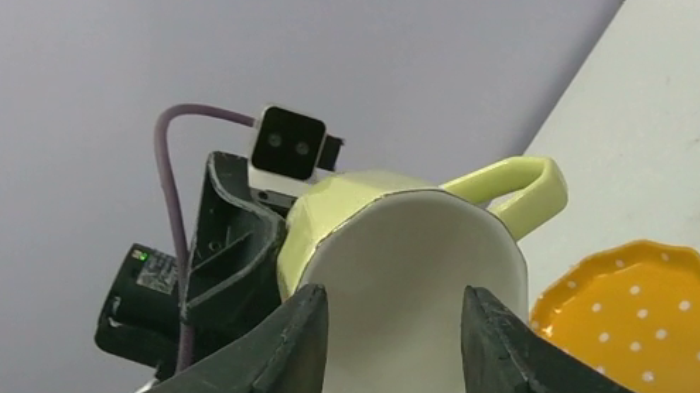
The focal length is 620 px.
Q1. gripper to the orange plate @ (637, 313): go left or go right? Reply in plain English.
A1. Right, that's it.

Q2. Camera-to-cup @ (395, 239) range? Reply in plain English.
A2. Roughly 7.7 inches from the viewpoint.

